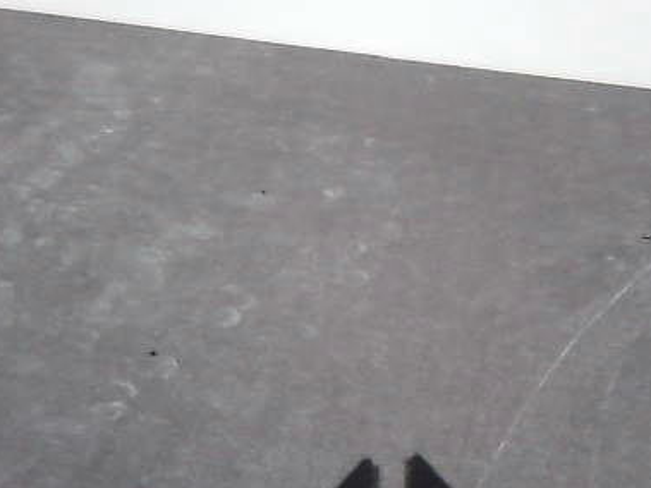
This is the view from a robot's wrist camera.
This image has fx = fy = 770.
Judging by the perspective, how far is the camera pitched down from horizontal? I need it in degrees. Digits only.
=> 30
